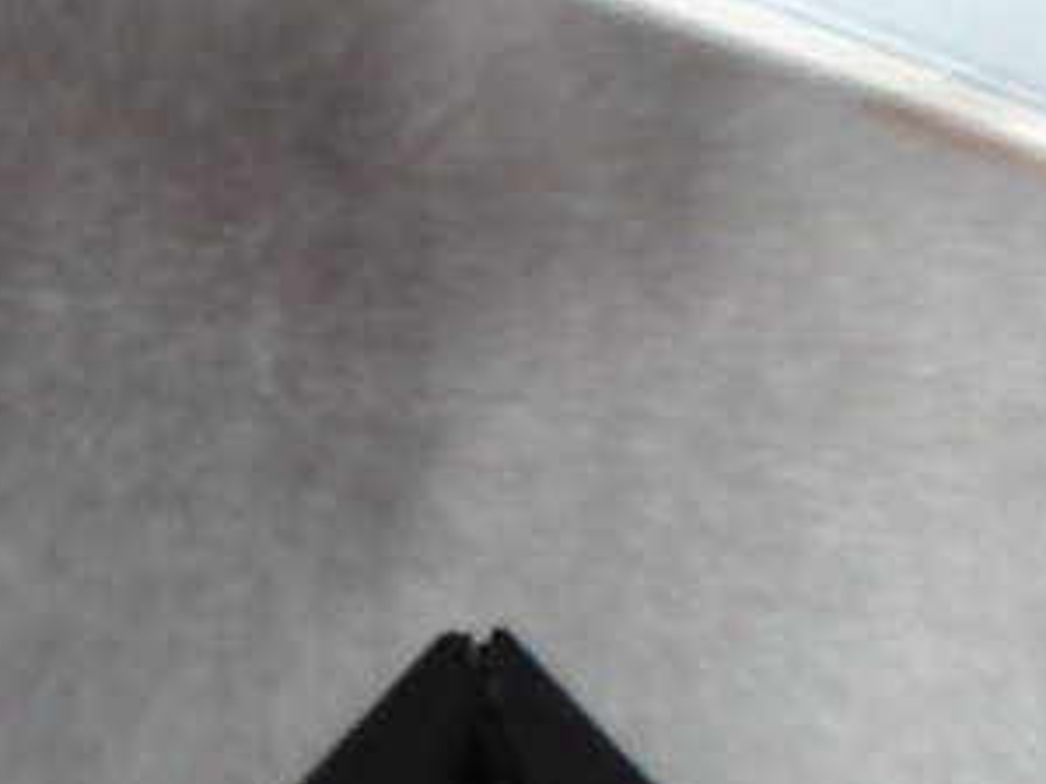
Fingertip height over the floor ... 4.6 cm
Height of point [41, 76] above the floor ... 0.0 cm
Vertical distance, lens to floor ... 14.9 cm
